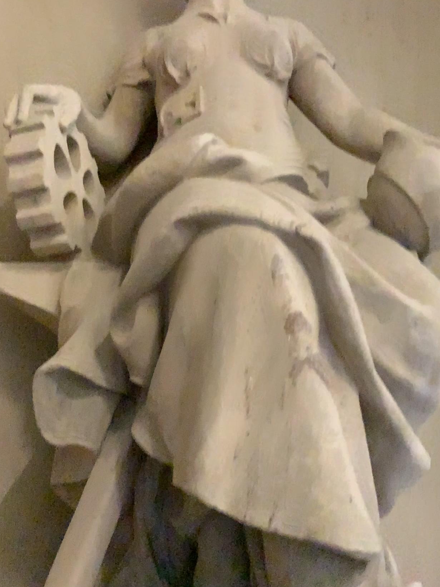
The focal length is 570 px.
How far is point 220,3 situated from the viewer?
240 centimetres

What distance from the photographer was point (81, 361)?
1507mm

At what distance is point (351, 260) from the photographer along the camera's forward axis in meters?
1.49

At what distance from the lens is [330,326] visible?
1.22m

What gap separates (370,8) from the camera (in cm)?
325

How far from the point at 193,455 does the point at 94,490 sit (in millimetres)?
494

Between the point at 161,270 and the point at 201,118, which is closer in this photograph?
the point at 161,270

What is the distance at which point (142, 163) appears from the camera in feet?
5.11

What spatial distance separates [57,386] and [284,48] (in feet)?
5.31

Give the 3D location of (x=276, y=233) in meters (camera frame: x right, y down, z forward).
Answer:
(0.12, -0.12, 1.17)

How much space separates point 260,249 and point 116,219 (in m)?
0.66

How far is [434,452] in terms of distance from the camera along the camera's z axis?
2.47 metres

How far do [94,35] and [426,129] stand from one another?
1733 millimetres

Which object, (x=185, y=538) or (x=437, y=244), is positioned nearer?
(x=185, y=538)

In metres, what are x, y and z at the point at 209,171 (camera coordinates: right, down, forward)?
(-0.03, -0.33, 1.56)

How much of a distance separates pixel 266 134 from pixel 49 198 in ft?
2.68

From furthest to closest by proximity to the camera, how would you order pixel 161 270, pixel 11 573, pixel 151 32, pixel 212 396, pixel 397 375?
pixel 151 32 → pixel 11 573 → pixel 397 375 → pixel 161 270 → pixel 212 396

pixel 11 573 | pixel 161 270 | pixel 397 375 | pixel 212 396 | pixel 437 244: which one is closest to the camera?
pixel 212 396

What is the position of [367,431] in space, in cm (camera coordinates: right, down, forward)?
(35, 32, 135)

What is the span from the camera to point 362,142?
7.00ft

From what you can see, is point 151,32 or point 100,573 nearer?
point 100,573

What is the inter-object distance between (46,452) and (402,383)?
1.33m

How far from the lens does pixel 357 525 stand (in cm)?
89
